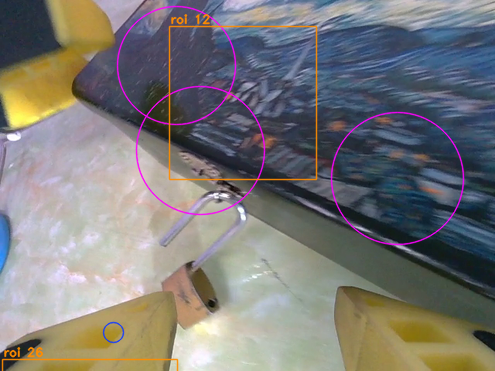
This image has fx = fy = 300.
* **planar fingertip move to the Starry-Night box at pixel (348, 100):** Right: 30mm, up: 56mm
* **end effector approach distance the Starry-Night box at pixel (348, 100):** 31mm
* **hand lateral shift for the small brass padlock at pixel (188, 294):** Left: 35mm
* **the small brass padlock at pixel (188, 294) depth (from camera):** 161mm
